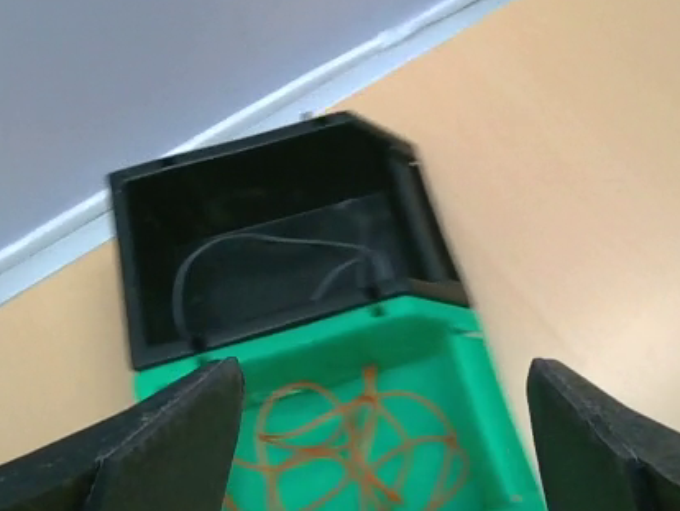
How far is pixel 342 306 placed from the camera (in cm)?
31.9

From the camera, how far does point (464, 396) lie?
0.34 metres

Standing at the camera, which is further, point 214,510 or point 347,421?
point 347,421

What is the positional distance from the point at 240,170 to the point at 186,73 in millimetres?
94

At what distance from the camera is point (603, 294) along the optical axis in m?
0.39

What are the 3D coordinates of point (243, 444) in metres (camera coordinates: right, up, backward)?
(-0.055, -0.108, -0.369)

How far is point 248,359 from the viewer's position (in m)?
0.32

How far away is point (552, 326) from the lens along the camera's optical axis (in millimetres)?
383

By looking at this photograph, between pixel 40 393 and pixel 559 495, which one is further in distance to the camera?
pixel 40 393

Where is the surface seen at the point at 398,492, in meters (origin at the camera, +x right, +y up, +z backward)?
(0.032, -0.131, -0.347)

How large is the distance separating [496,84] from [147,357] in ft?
1.02

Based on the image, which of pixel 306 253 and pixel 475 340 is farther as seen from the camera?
pixel 306 253

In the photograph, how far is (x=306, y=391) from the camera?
1.218 feet

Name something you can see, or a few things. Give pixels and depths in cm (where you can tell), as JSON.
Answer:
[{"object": "orange-brown cable", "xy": [355, 464]}, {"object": "black bin", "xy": [142, 275], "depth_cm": 35.1}, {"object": "green bin", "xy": [487, 390], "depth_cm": 32.9}, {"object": "grey cable", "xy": [301, 242]}]

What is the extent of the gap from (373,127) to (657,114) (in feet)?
0.70

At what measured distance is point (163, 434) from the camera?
0.11 meters

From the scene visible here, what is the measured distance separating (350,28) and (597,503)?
0.45 meters

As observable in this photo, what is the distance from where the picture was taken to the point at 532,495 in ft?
0.99
